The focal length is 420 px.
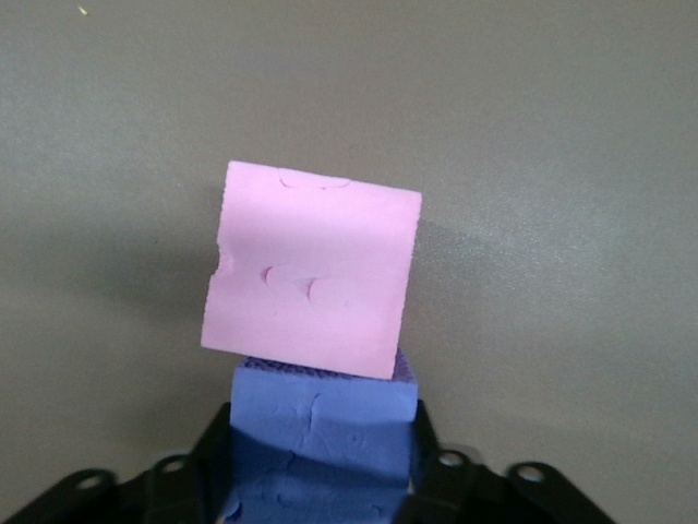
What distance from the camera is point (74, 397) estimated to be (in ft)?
0.630

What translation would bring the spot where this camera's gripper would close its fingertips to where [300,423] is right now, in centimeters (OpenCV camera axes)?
(-0.5, -0.9, -2.9)

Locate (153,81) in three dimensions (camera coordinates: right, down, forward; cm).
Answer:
(-8.9, -8.2, 18.8)

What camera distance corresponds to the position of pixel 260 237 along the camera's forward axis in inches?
5.22

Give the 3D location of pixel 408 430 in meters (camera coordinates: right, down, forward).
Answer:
(0.018, 0.053, 0.135)

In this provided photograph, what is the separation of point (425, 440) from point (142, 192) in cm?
15.8

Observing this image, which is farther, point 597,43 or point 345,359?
point 597,43

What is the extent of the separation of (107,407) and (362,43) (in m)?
0.202

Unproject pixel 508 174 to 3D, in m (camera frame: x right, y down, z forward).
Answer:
(0.070, -0.040, 0.187)

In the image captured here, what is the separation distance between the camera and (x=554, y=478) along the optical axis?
0.335ft

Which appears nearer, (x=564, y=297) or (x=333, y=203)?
(x=333, y=203)

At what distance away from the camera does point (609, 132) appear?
7.30 inches

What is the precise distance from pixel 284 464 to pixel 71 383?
122 millimetres

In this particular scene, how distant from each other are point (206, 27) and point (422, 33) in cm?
9.6

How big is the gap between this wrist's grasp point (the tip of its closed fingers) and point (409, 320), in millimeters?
56

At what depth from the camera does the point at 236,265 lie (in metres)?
0.133

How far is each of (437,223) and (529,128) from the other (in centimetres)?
5.8

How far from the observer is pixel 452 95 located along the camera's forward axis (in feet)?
0.611

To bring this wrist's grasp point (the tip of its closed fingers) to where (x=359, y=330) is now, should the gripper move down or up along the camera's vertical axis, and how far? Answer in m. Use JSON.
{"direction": "up", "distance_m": 0.039}

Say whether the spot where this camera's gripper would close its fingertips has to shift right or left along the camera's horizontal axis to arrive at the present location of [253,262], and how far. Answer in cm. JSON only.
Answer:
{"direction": "left", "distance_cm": 2.0}

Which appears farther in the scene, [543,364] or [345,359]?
[543,364]

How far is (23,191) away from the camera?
0.190 m

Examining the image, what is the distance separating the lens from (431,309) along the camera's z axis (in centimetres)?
18.9

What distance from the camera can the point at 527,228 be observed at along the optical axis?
0.187 m
